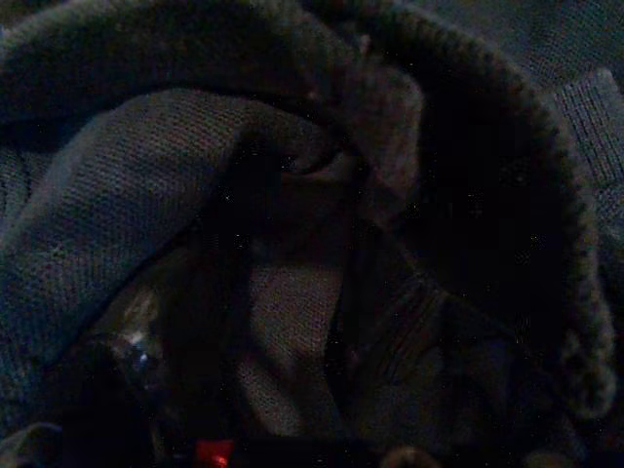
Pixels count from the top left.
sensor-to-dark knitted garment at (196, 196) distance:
6.6 cm.
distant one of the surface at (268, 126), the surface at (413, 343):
The surface at (413, 343).
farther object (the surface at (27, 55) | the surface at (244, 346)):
The surface at (244, 346).
